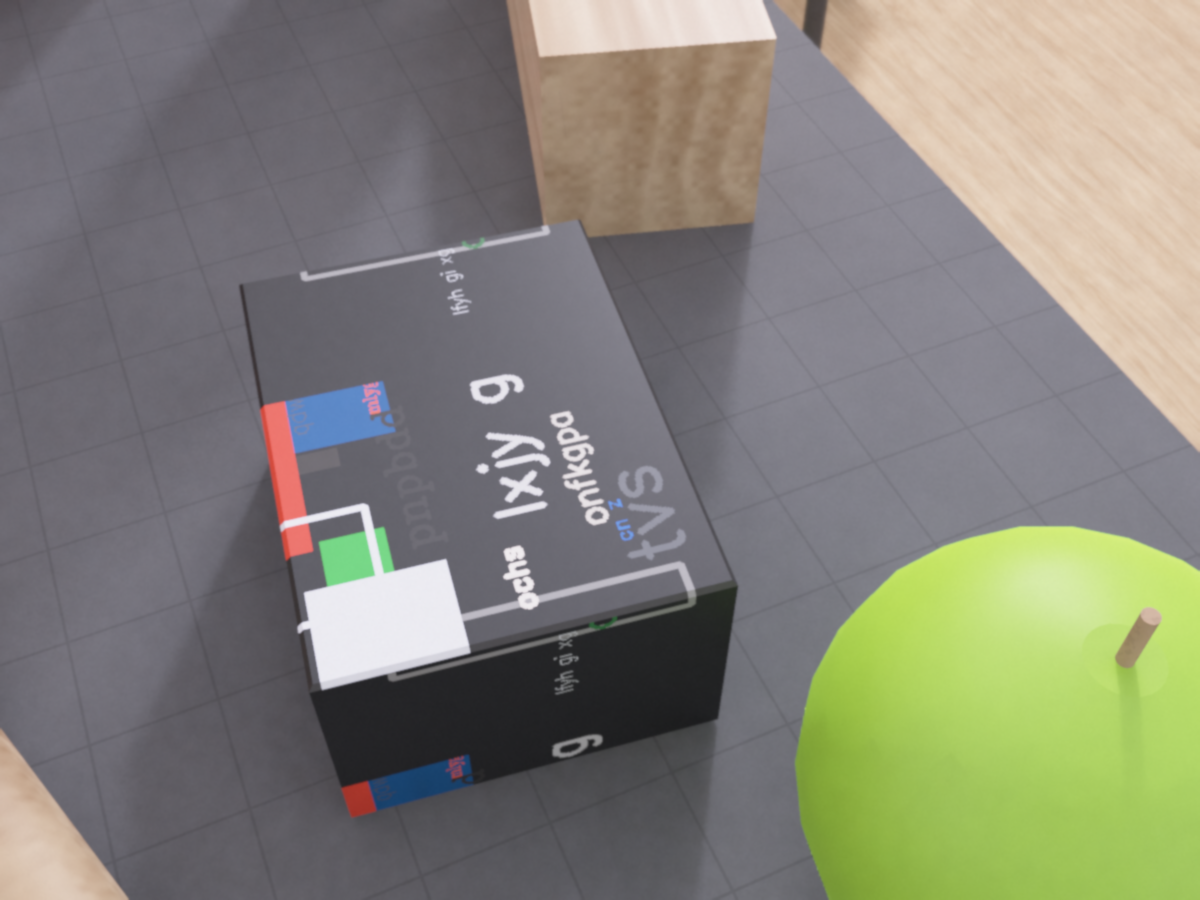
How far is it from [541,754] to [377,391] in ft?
0.22

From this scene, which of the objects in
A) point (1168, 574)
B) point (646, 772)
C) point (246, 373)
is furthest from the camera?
point (246, 373)

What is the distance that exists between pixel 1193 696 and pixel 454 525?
108mm

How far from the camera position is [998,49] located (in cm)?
198.0

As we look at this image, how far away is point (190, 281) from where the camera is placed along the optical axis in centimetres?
30.7

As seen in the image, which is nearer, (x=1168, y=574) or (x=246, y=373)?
(x=1168, y=574)

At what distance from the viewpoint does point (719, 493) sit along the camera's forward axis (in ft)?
0.88

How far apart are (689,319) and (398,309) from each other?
0.275 ft

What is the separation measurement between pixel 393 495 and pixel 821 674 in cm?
7.3

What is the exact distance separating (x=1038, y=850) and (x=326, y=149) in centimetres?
25.2

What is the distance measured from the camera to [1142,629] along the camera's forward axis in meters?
0.16

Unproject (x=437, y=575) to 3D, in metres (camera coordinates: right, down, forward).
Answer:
(-0.025, 0.019, 0.201)

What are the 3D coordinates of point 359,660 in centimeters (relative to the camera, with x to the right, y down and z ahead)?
(-3.5, 3.1, 19.2)

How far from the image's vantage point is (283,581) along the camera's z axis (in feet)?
0.83

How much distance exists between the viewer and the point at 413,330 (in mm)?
235

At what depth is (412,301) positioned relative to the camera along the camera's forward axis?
0.24m

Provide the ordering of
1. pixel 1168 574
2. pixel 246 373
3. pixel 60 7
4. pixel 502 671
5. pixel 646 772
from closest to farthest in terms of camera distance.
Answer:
pixel 1168 574, pixel 502 671, pixel 646 772, pixel 246 373, pixel 60 7

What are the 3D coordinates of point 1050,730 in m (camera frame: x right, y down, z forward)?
(0.055, 0.034, 0.161)

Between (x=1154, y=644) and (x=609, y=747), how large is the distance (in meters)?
0.10

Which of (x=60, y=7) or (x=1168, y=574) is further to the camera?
(x=60, y=7)

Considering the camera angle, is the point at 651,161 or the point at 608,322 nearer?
the point at 608,322

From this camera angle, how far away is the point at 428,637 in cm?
19.4

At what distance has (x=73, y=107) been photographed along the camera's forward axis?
1.146 ft
